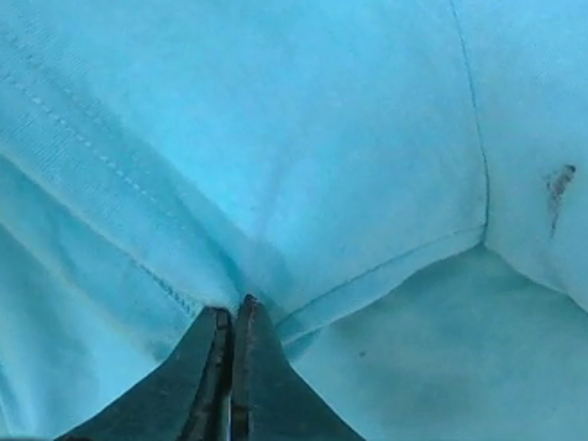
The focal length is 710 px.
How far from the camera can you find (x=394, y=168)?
155 mm

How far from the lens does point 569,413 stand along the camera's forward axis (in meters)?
0.189

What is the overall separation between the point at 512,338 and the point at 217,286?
0.271ft

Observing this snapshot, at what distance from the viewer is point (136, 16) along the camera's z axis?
14.6 centimetres

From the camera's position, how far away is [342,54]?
0.151 metres

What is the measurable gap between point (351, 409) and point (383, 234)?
66 millimetres

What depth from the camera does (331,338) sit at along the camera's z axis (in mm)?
190

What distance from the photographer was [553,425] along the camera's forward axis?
19.0 centimetres

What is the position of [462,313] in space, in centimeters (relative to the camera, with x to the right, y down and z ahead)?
(4.3, 2.4, 18.4)

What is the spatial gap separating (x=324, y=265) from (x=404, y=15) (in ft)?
0.184

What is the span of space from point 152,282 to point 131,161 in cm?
2.9

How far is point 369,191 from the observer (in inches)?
6.05

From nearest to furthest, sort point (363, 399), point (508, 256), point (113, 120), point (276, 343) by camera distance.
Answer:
point (276, 343), point (113, 120), point (508, 256), point (363, 399)

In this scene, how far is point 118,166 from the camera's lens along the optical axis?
0.149 metres

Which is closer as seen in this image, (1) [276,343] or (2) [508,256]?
(1) [276,343]

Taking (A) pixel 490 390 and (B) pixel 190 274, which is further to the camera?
(A) pixel 490 390

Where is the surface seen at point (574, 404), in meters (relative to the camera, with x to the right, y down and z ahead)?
(0.074, 0.049, 0.188)

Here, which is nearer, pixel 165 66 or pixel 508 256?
pixel 165 66

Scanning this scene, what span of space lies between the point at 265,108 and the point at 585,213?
0.248 feet

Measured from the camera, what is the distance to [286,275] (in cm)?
15.0

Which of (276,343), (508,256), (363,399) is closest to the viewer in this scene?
(276,343)

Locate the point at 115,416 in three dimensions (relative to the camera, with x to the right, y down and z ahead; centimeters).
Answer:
(-2.2, 2.4, 8.4)

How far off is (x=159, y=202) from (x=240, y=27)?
41 millimetres
